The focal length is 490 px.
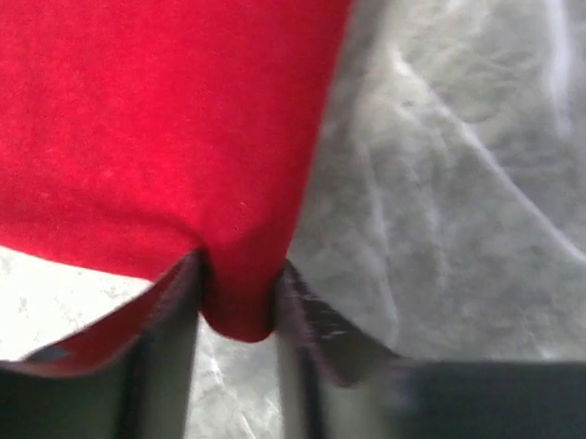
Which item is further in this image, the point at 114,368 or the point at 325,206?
the point at 325,206

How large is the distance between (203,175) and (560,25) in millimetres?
98

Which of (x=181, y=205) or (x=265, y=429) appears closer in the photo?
(x=181, y=205)

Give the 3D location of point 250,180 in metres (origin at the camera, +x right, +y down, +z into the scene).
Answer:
(-0.012, -0.011, 0.138)

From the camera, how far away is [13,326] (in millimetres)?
186

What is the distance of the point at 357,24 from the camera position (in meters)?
0.128

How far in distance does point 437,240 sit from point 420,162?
23 millimetres

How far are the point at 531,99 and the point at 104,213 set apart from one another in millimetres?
126

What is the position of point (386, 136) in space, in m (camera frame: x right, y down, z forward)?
(0.025, -0.023, 0.135)

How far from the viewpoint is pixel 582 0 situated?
117 mm

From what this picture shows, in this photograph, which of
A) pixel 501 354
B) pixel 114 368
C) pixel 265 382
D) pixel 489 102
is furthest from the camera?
pixel 265 382

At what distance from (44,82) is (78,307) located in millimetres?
82

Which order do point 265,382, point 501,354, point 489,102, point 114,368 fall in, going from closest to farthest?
point 114,368 → point 489,102 → point 501,354 → point 265,382

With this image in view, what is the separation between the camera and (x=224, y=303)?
14.7 centimetres

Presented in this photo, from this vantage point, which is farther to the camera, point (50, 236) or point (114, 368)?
point (50, 236)

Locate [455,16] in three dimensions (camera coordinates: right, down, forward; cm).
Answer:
(4.0, -5.0, 12.3)

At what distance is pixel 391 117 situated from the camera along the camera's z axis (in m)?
0.133

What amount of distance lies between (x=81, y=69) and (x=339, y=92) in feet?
0.245

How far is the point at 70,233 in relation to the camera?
6.10 inches

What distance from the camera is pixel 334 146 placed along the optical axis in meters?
0.139

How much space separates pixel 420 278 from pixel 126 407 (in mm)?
101

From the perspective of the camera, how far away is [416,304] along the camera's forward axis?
14.8cm

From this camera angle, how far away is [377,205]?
0.464 feet
